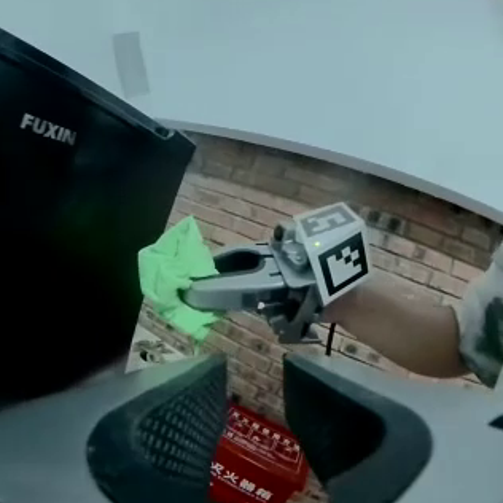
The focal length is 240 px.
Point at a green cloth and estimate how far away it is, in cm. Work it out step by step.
Pixel: (179, 257)
Opposite edges: (149, 300), (216, 269)
Size in the image = √((216 − 149)² + (300 − 269)²) = 74 px
Real size ≈ 6.9 cm
Distance from the camera = focal length × real size ÷ size in the image = 240 × 6.9 ÷ 74 = 22.4 cm
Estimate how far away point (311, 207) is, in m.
0.762
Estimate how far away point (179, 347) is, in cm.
85.6
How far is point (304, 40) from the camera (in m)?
0.650
